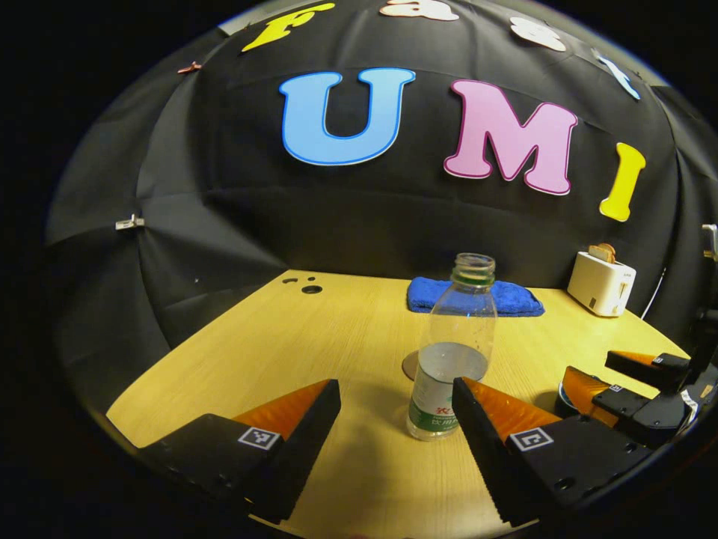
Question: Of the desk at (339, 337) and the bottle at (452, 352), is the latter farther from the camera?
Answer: No.

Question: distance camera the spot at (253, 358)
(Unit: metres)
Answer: Around 0.345 metres.

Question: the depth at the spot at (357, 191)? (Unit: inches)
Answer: Around 21.8 inches.

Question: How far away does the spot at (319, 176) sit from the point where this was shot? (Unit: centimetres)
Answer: Around 54.8 centimetres.

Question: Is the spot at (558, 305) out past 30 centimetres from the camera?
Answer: Yes.

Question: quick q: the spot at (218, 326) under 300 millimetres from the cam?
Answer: No.

